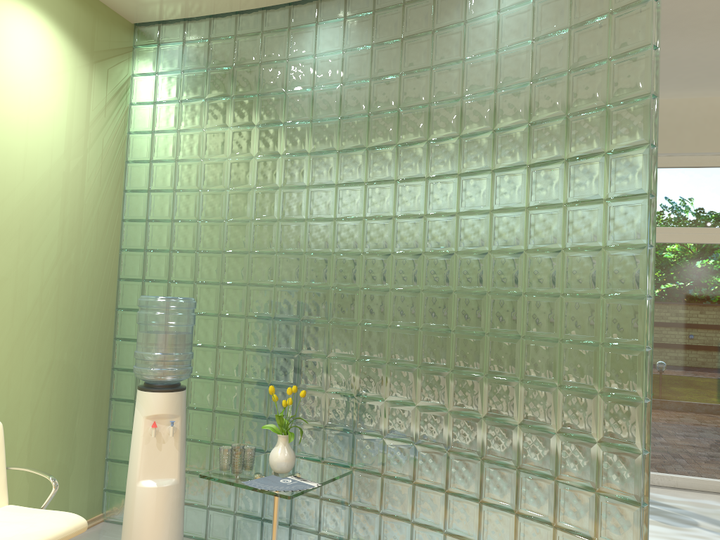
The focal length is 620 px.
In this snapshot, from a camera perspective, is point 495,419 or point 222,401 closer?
point 495,419

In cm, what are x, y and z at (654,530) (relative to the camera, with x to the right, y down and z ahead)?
(210, 186, 444)

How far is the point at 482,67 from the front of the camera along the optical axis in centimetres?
314

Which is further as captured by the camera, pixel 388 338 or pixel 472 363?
pixel 388 338

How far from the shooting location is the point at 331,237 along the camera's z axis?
143 inches

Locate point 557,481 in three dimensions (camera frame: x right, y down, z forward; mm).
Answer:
(850, 914, 2687)

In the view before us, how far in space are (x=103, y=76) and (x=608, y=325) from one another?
3370 millimetres

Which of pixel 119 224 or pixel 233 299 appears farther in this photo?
pixel 119 224

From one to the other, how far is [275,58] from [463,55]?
128 cm

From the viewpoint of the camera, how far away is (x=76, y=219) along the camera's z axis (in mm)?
3808

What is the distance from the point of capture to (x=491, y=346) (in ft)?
9.82

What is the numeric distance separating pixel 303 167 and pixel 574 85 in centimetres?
164

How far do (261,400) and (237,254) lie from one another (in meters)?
0.91

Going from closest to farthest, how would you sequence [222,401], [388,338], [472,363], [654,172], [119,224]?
[654,172] → [472,363] → [388,338] → [222,401] → [119,224]

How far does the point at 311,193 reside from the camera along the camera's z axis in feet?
12.2

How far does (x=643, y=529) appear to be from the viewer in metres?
2.40

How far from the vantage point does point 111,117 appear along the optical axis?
161 inches

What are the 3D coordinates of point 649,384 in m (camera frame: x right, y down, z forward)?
(1.13, 0.45, 2.43)

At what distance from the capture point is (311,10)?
12.5 feet

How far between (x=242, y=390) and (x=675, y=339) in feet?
13.2

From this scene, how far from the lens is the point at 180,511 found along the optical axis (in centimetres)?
328

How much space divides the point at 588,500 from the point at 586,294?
33.4 inches

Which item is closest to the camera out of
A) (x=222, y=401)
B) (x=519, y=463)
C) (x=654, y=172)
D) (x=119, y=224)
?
(x=654, y=172)
